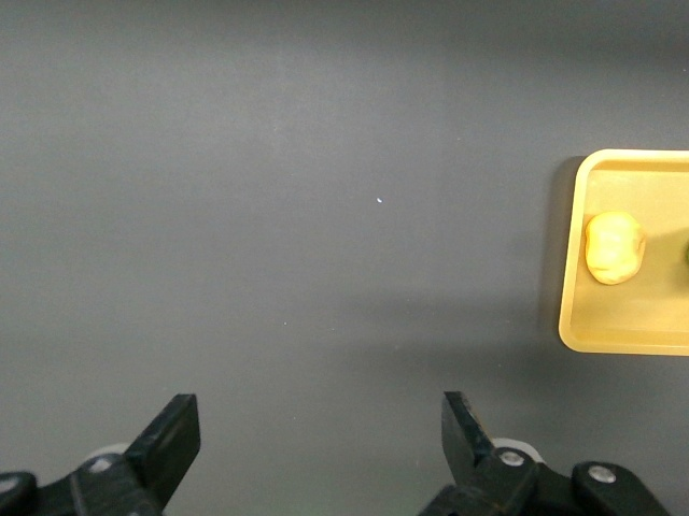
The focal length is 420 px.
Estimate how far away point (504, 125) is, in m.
0.530
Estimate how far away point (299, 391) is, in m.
0.595
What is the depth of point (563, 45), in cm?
51.3
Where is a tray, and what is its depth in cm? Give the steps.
Location: (635, 316)
Edge pixels: (623, 151), (623, 353)
Span in the image = 353 - 151 = 202 px
Real span ≈ 25.9 cm
Depth = focal length * real span / span in the image = 420 * 25.9 / 202 = 53.9 cm
